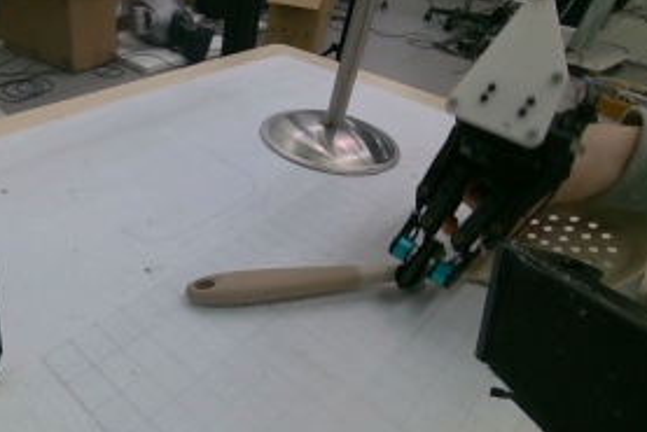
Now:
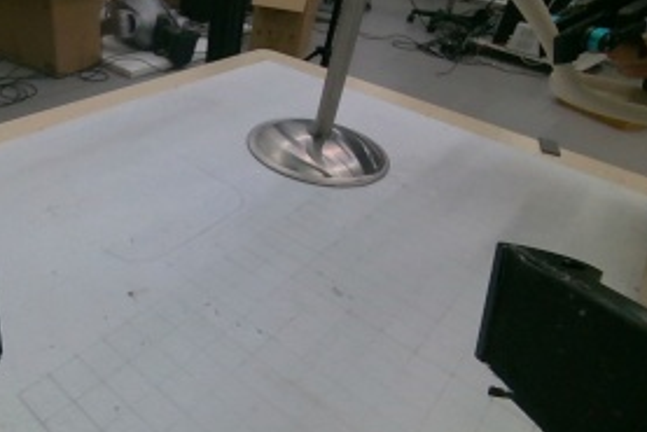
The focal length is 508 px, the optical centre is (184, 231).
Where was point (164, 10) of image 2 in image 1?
[180, 7]
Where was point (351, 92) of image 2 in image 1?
[364, 85]
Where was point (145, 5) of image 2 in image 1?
[161, 2]
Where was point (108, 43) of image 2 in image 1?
[124, 39]
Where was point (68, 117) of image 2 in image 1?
[87, 106]
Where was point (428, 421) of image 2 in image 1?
[430, 392]
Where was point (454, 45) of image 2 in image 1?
[471, 43]
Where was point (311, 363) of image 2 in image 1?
[319, 336]
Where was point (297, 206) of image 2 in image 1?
[308, 192]
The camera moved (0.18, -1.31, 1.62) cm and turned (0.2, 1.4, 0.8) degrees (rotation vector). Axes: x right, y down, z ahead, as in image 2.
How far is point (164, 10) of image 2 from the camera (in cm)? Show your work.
Match in image 1: (180, 7)
Lens distortion: small
Without the rotation = (180, 7) rotated by (-0.2, -1.4, -0.8) degrees = (164, 9)
Shift in y = 9 - 10 = -1 px, too small to triangulate
Depth by eye ≈ 240.8 cm
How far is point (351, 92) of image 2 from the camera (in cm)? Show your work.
Match in image 1: (364, 85)
Lens distortion: small
Without the rotation = (364, 85) rotated by (-0.2, -1.4, -0.8) degrees = (348, 86)
Shift in y = 86 - 92 = -6 px, too small to triangulate
Depth by eye ≈ 68.9 cm
